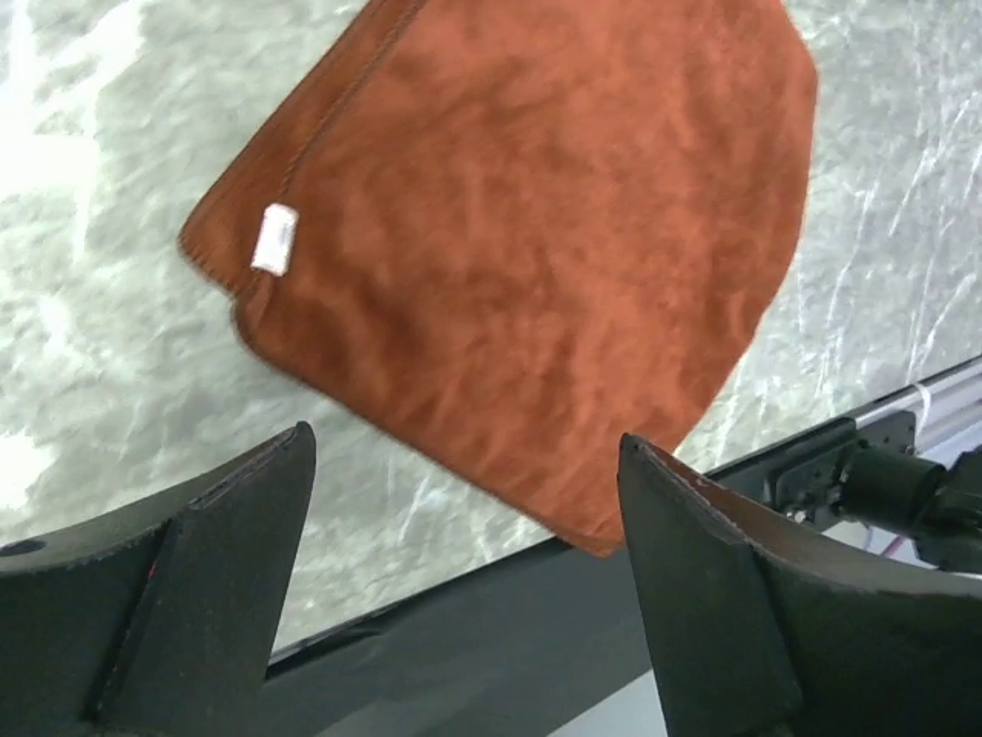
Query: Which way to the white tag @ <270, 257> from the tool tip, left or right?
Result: Left
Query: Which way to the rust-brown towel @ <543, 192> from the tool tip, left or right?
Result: Right
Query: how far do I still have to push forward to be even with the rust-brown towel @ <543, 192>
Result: 18.9 centimetres
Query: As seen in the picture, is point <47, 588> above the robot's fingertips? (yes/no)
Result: No
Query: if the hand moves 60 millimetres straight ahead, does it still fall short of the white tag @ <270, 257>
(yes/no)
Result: Yes
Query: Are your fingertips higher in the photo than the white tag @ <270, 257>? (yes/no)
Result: No
